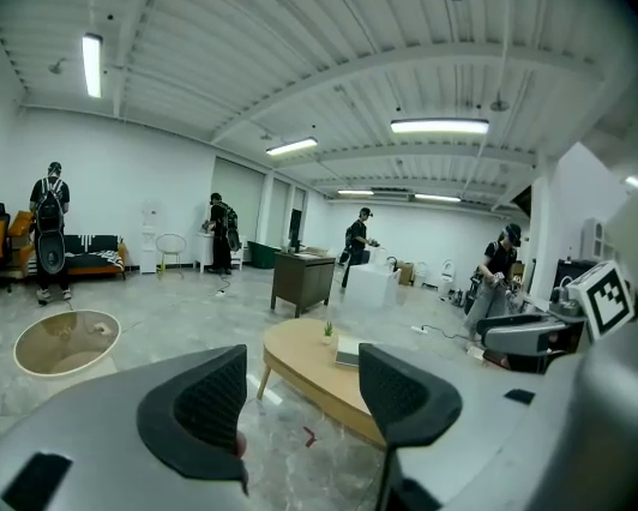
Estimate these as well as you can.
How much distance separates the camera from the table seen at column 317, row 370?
72 centimetres.
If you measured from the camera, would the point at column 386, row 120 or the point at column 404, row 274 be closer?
the point at column 386, row 120
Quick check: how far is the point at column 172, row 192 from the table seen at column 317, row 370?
About 382 centimetres, straight-line.
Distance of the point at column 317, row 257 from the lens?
Estimated at 227 centimetres.
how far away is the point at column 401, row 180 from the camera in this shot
Maybe 436 centimetres.
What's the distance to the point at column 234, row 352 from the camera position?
That's 8 centimetres.
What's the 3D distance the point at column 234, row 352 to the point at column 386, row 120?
They're about 315 centimetres apart.
